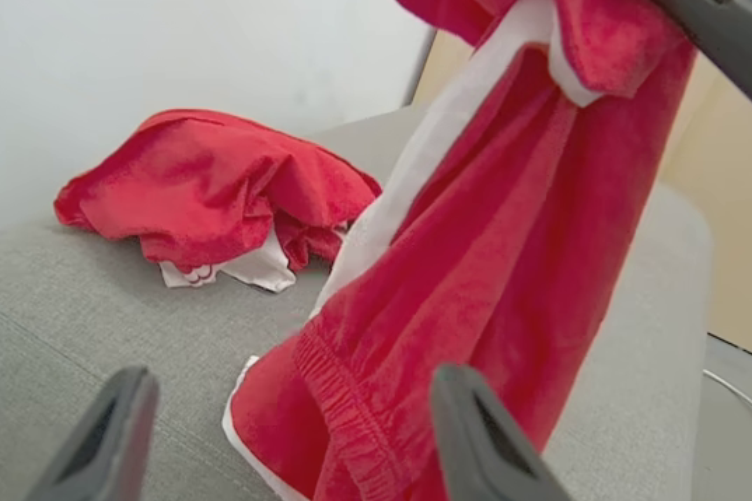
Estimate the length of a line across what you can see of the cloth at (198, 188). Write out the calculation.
True span ≈ 15.9 cm
Opposite edges: (122, 144), (313, 255)
Span in pixels = √((313 − 122)² + (255 − 144)²) = 221 px
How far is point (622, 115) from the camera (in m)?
0.212
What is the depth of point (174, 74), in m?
0.945
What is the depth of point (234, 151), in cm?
43.8
